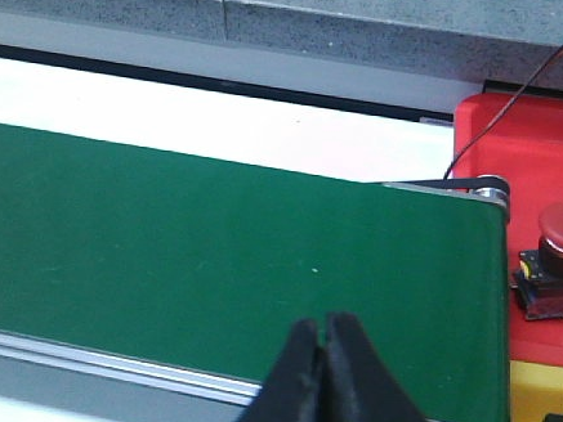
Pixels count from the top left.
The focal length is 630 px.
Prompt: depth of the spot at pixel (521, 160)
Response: ~51.5 centimeters.

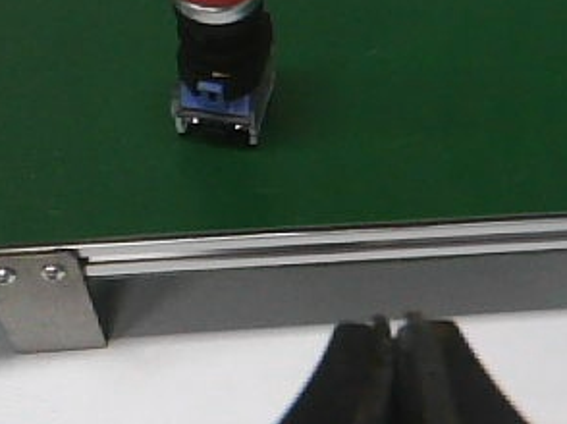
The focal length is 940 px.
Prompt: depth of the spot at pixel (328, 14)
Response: ~38.1 centimeters.

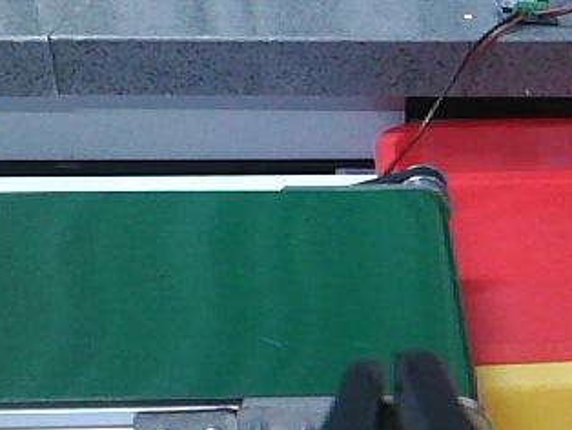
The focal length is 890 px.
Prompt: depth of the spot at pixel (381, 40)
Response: ~54.9 centimeters.

